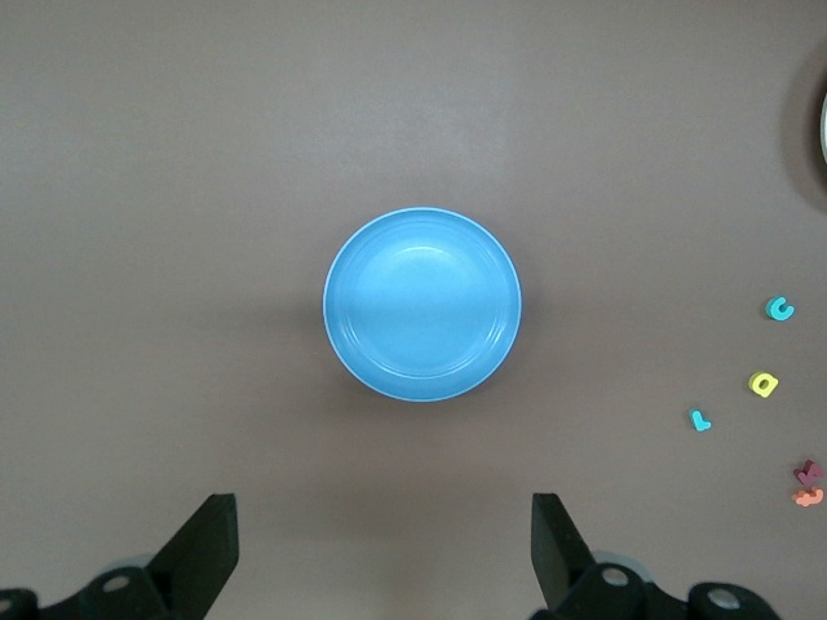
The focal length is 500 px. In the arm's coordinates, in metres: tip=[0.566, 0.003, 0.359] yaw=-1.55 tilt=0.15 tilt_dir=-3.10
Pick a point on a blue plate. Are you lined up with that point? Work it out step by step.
Blue plate: pixel (423, 304)
Going straight down, the gripper lands at: (406, 294)
Error right in the picture ≈ 0.018 m
Error up in the picture ≈ -0.010 m
Picture right, in the arm's axes = (cos(yaw), sin(yaw)) = (cos(-1.55), sin(-1.55)) = (0.021, -1.000)
Picture up, in the arm's axes = (-sin(yaw), cos(yaw)) = (1.000, 0.021)
Move = error right × picture right + error up × picture up = 0.018 × (0.021, -1.000) + (-0.010) × (1.000, 0.021) = (-0.010, -0.018) m
Goal = tip + move = (0.566, 0.003) + (-0.010, -0.018) = (0.556, -0.015) m
Distance to move = √((-0.010)² + (-0.018)²) = 0.021 m
Lined up (within 0.02 m)? 0.021 ≥ 0.02, so no
